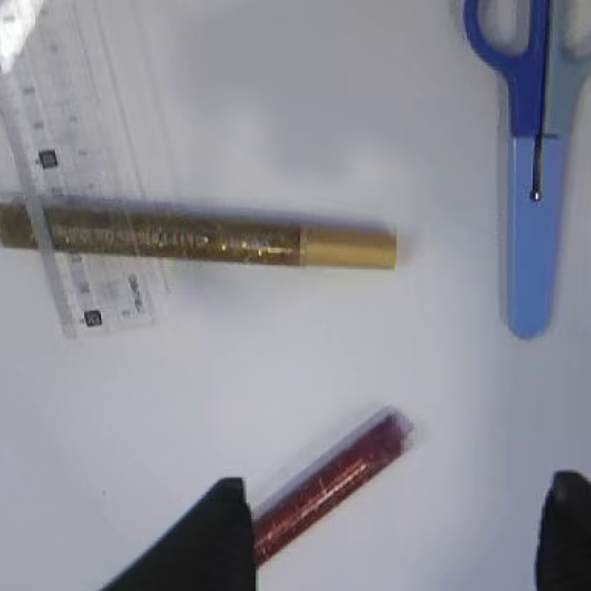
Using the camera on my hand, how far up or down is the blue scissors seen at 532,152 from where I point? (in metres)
0.026 metres up.
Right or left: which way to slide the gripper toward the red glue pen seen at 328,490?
Left.
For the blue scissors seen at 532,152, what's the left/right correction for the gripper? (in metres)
0.050 metres right.
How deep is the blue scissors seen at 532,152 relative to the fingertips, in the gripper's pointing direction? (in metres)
0.155 metres.
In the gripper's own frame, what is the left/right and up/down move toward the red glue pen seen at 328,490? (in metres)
0.021 metres left; 0.089 metres down.
